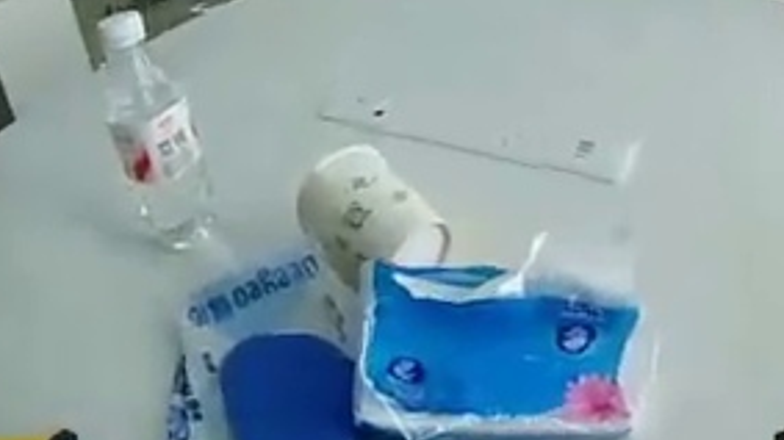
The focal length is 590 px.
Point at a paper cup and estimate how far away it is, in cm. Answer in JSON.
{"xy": [358, 208], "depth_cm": 36.7}
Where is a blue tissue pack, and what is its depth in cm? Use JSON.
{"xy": [469, 361], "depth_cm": 28.3}
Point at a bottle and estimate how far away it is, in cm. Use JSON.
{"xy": [150, 125], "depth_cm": 37.6}
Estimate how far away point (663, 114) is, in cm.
54.6
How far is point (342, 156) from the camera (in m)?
0.393
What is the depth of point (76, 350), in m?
0.365
